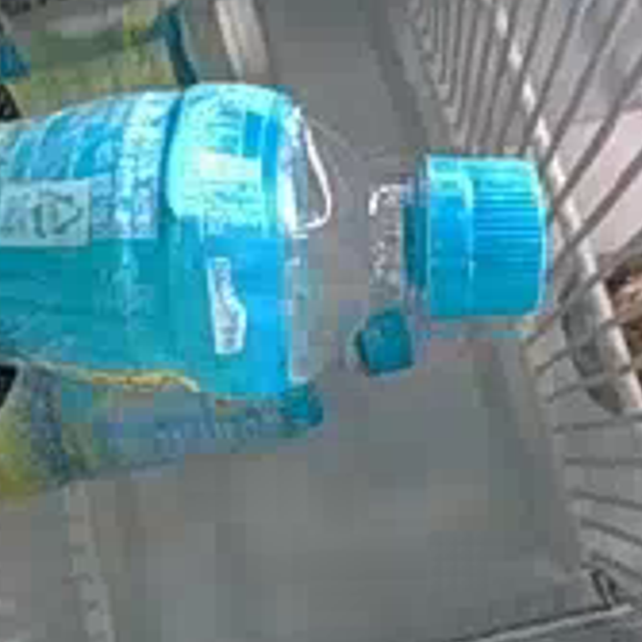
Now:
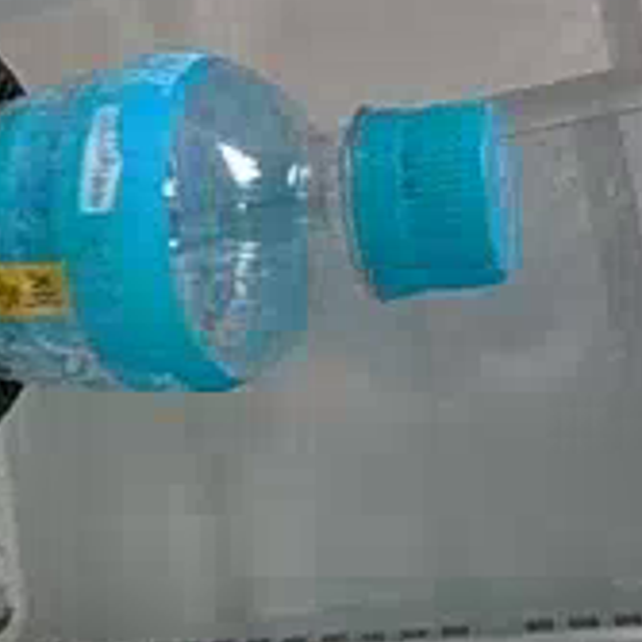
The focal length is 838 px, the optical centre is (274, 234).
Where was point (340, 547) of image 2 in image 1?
[332, 611]
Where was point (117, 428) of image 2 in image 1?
[169, 545]
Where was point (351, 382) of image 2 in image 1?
[330, 496]
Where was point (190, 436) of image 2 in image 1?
[222, 545]
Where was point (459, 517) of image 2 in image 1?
[408, 580]
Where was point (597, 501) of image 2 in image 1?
[493, 559]
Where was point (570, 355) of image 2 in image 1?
[467, 466]
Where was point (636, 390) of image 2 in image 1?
[508, 484]
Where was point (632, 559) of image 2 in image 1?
[518, 593]
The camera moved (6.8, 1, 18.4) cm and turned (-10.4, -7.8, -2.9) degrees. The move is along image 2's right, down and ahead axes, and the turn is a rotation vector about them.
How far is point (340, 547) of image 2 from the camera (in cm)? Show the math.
Same point in image 1: (332, 611)
Lens distortion: small
Without the rotation = (332, 611) rotated by (10.4, 7.8, 2.9) degrees = (427, 450)
Disparity in y = 450 - 547 = -97 px
Pixels from centre = 450 - 234 = 216 px
Depth = (focal length · move down - pixels from centre · move ahead) / disparity = (838 · 1 - 216 · 18.4) / (-97) = (838 - 3974.4) / (-97) = -3136.4 / (-97) = 32.3 cm
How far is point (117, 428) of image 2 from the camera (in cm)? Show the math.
Same point in image 1: (169, 545)
Lens distortion: small
Without the rotation = (169, 545) rotated by (10.4, 7.8, 2.9) degrees = (275, 377)
Disparity in x = 275 - 117 = 158 px
Pixels from centre = 275 - 274 = 1 px
Depth = (focal length · move right - pixels from centre · move ahead) / disparity = (838 · 6.8 - 1 · 18.4) / 158 = (5698.4 - 18.4) / 158 = 5680 / 158 = 35.9 cm
